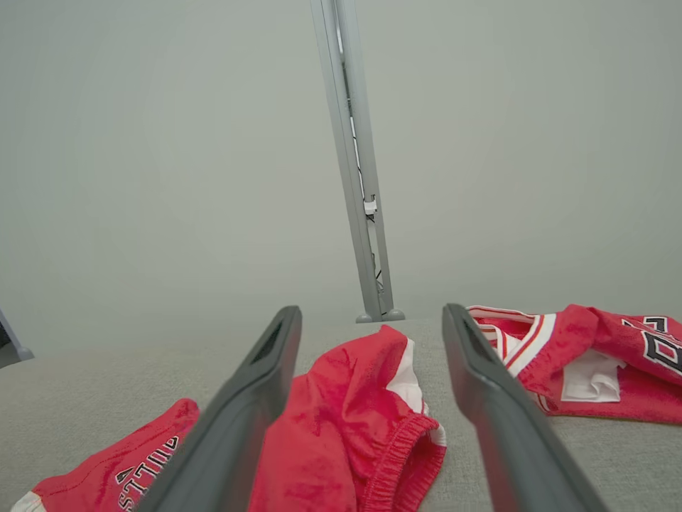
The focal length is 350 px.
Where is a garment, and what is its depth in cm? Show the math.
Pixel: (609, 365)
Opposite edges: (604, 416), (611, 313)
Span in the image = √((611 − 604)² + (416 − 313)²) = 103 px
Actual span ≈ 8.2 cm
Depth = focal length × actual span / span in the image = 350 × 8.2 / 103 = 27.9 cm
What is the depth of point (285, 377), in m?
0.09
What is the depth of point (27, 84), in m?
0.66
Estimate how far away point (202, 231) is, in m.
0.76
